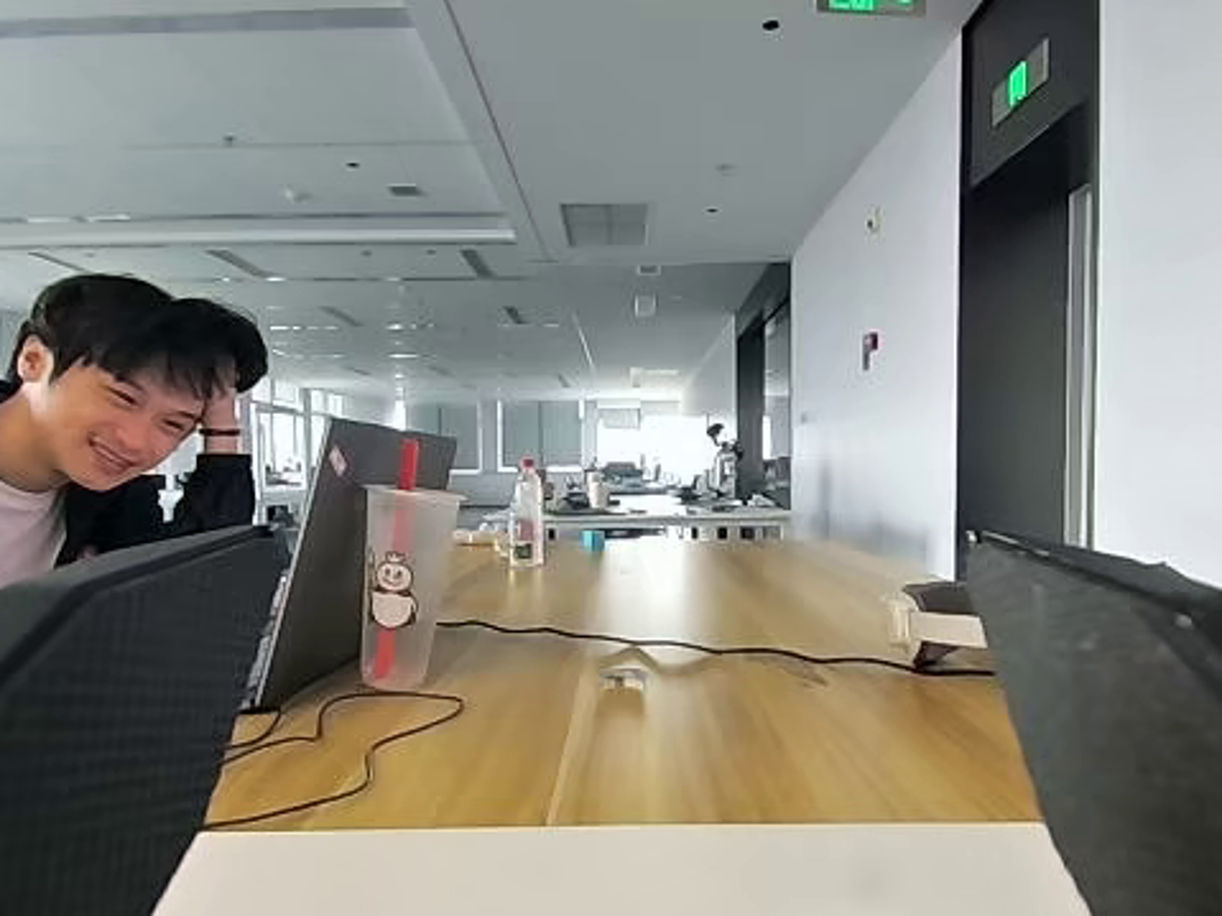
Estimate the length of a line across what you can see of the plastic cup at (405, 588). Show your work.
Real span: about 6.5 cm
Edge pixels: (363, 587), (445, 589)
Span in pixels = sqrt((445 - 363)^2 + (589 - 587)^2) = 82 px
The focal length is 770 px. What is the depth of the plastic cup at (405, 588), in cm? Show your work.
Depth = focal length * real span / span in pixels = 770 * 6.5 / 82 = 61.0 cm
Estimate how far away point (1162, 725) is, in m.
0.060
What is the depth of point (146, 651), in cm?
6.8
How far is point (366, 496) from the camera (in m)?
0.630
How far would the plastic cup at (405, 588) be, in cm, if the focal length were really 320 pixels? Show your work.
Depth = focal length * real span / span in pixels = 320 * 6.5 / 82 = 25.4 cm
